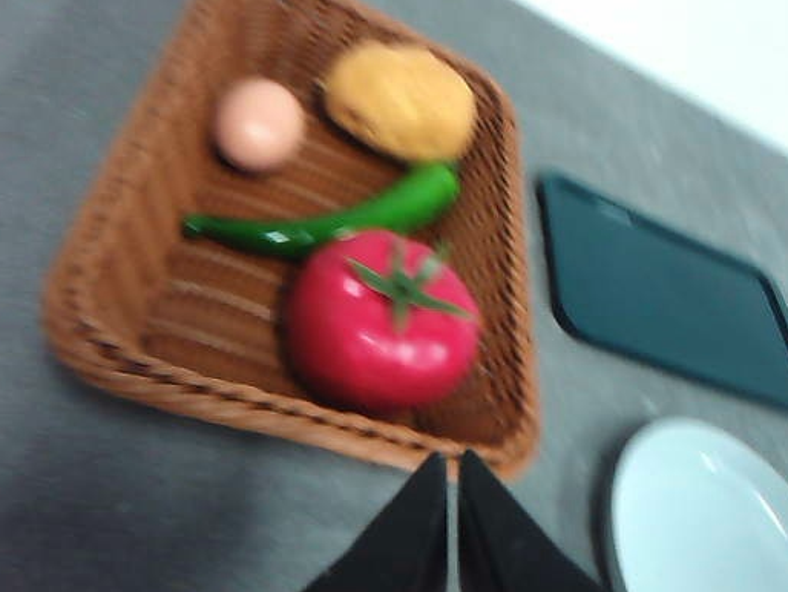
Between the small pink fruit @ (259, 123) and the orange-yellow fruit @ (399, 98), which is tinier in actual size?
The small pink fruit
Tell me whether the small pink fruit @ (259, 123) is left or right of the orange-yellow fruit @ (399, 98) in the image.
Left
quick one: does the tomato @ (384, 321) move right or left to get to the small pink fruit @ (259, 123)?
Left
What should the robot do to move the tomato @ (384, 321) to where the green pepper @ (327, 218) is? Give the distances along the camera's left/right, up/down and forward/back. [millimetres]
Left: 35 mm, then up: 49 mm, then forward: 72 mm
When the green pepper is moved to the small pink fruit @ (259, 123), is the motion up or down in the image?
Up
